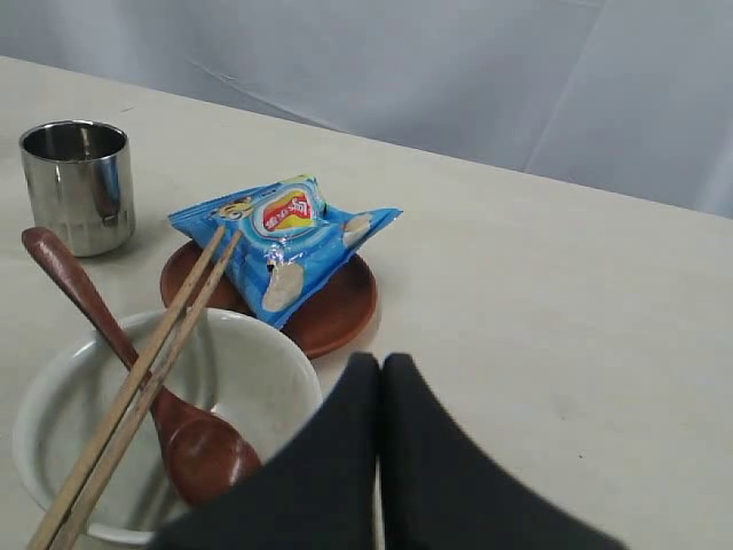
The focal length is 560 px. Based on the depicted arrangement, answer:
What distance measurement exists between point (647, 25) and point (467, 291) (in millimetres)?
526

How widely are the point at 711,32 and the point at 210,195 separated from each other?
0.674 metres

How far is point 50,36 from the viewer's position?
2.795ft

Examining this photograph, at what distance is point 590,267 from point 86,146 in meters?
0.434

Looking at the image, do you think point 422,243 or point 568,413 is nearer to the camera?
point 568,413

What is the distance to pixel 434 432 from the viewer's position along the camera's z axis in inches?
3.30

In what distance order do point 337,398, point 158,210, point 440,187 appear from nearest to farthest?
point 337,398 → point 158,210 → point 440,187

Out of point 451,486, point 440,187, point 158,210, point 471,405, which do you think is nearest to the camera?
point 451,486

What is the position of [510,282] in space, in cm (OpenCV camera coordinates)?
(12.3, 2.6, 48.3)

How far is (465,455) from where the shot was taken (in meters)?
0.078

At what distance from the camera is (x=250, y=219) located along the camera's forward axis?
393mm

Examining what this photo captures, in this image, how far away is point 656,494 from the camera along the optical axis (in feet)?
1.090

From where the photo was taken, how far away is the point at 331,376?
0.365 metres

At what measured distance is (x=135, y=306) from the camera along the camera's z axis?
38.9 cm

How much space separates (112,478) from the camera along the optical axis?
27.9 cm

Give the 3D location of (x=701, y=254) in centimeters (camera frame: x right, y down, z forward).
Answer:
(33.8, 0.3, 57.4)

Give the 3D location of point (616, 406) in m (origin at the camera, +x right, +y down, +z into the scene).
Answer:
(0.169, 0.104, 0.385)

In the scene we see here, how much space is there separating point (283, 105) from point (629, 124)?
0.543 m

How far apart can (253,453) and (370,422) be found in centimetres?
21.7

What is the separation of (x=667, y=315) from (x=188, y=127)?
0.511m

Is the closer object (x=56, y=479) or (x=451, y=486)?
(x=451, y=486)

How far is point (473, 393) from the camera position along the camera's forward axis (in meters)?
0.373

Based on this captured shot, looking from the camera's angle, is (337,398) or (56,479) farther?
(56,479)
